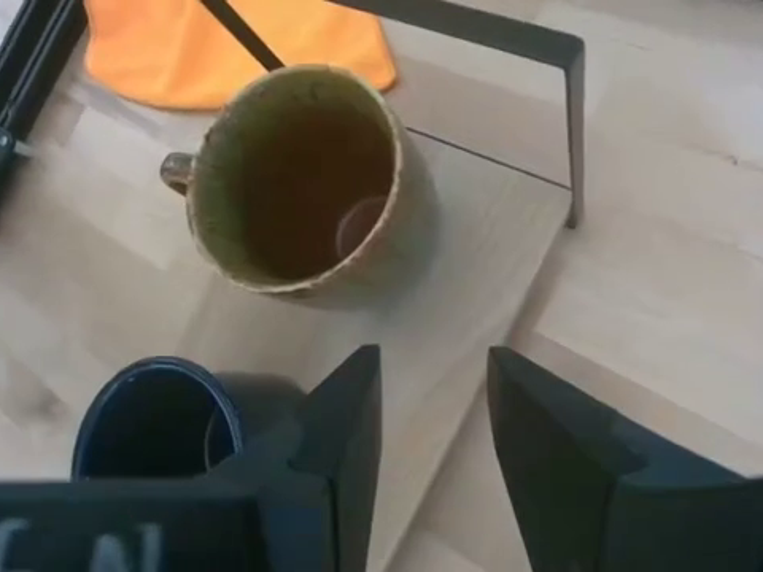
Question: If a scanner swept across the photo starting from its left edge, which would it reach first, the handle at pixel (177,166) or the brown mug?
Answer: The handle

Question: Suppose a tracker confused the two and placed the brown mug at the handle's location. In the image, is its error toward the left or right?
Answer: Left

